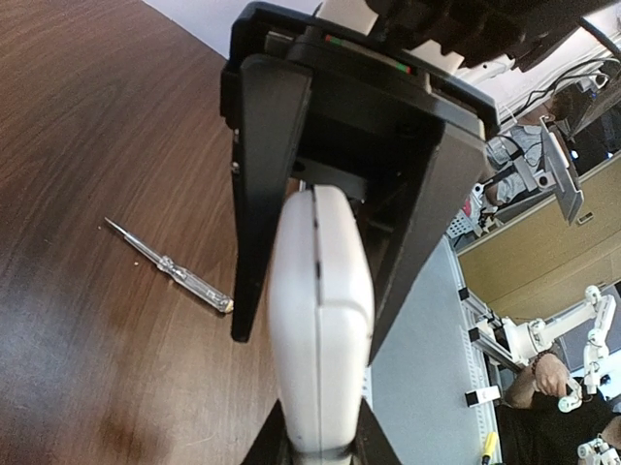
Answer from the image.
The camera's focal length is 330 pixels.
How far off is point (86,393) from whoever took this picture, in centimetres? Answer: Its depth is about 15.7 centimetres.
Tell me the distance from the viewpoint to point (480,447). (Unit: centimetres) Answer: It's roughly 47.0 centimetres from the lens.
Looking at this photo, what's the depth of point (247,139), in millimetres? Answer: 80 millimetres, roughly.
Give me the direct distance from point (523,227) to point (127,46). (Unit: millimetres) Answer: About 3065 millimetres.
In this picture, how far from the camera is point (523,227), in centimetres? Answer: Approximately 255.8 centimetres.
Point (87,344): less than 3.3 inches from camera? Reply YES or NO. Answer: NO
